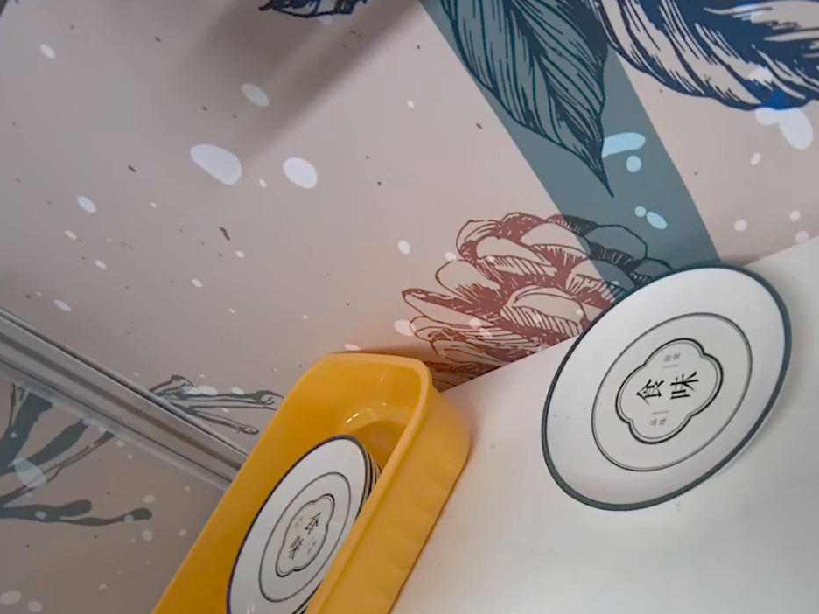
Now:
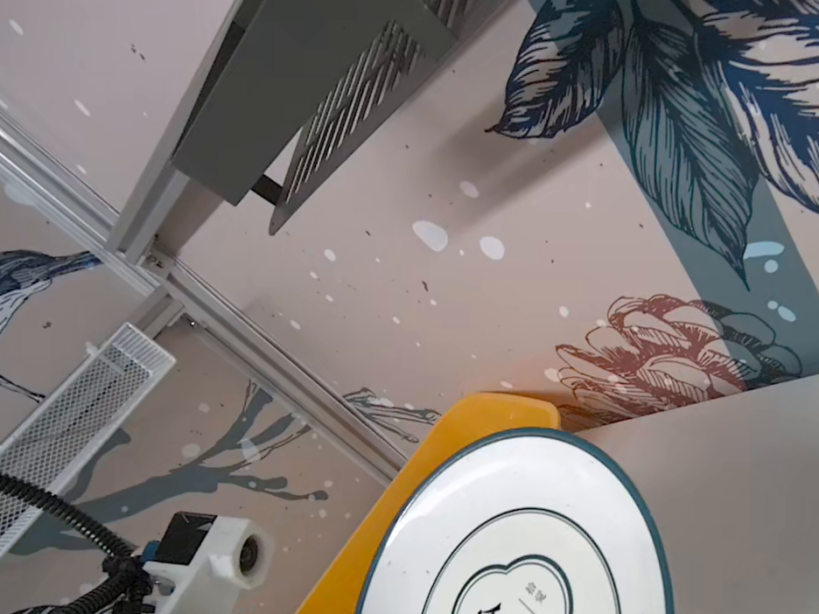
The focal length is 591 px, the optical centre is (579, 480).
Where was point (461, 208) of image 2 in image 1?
[250, 122]
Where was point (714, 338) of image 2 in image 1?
[581, 260]
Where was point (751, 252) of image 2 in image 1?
[609, 148]
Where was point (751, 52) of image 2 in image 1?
out of view
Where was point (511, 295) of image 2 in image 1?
[336, 233]
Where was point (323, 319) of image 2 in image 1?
[99, 293]
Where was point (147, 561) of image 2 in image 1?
moved
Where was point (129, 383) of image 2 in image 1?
out of view
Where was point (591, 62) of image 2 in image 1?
out of view
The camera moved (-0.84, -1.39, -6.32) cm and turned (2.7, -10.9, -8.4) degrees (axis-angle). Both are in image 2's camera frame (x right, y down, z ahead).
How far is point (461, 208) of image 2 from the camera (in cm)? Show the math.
Same point in image 1: (250, 122)
Lens distortion: small, but non-square pixels can throw off triangulation
Depth ≈ 50.6 cm
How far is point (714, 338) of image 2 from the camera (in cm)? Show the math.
Same point in image 1: (581, 260)
Lens distortion: small, but non-square pixels can throw off triangulation
Depth ≈ 51.2 cm
